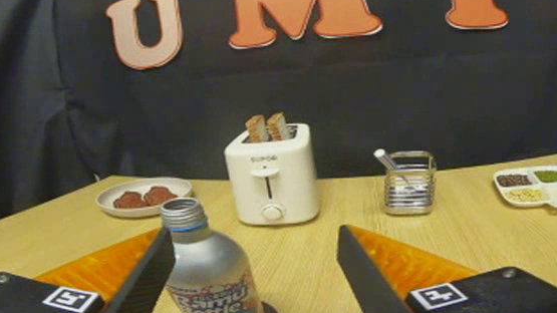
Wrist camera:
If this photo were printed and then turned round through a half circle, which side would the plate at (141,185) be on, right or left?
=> right
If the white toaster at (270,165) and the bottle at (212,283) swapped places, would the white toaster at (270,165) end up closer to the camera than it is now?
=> yes
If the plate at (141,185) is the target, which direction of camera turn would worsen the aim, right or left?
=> right
